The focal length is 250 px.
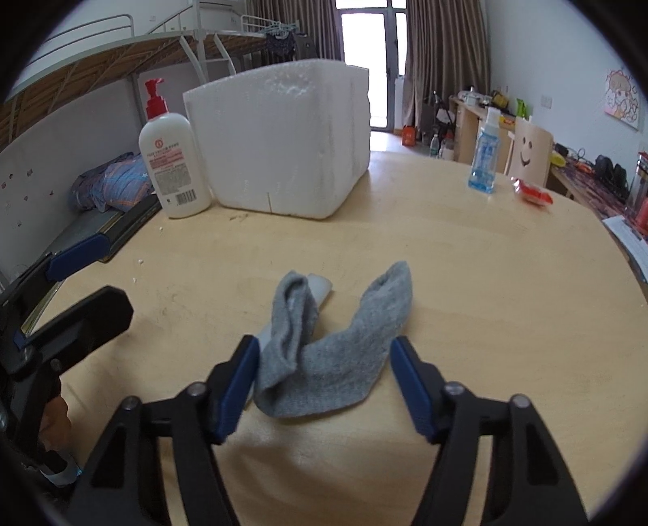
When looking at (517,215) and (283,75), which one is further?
(517,215)

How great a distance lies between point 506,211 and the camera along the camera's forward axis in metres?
0.264

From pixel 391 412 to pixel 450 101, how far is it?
3.405 meters

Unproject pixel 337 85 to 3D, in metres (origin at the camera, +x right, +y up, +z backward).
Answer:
(0.012, 0.173, -0.178)

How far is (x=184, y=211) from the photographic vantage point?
0.291m

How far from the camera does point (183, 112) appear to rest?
6.719ft

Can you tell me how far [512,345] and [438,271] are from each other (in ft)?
0.298

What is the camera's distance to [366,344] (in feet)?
0.409

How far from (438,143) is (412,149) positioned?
0.433 m

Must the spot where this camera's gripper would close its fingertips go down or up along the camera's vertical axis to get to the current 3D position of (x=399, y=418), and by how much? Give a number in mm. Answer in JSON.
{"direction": "down", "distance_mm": 46}

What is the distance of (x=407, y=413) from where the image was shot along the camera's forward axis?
0.122 metres

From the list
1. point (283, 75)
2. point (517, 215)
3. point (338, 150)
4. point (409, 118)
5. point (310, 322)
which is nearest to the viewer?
point (310, 322)

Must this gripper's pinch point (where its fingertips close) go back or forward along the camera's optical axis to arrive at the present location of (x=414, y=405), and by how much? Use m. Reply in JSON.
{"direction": "back", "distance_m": 0.050}

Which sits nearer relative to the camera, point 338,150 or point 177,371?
point 177,371

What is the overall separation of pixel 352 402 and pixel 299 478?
5.4 centimetres

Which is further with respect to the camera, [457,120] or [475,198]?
[457,120]

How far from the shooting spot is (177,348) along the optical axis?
161 mm

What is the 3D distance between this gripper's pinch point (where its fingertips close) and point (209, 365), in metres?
0.087

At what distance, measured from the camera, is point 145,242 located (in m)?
0.268

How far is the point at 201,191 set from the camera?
283mm

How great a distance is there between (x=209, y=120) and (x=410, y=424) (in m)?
0.318

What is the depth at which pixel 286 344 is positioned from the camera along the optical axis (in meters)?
0.113

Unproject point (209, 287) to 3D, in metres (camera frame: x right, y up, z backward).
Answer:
(-0.102, -0.010, -0.204)

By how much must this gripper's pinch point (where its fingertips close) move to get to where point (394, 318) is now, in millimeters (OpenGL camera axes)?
(37, 13, -2)

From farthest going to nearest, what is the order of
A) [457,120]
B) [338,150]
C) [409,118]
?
[409,118]
[457,120]
[338,150]

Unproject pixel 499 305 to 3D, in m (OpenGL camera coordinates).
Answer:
(0.145, -0.024, -0.166)

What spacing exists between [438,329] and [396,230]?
0.116 meters
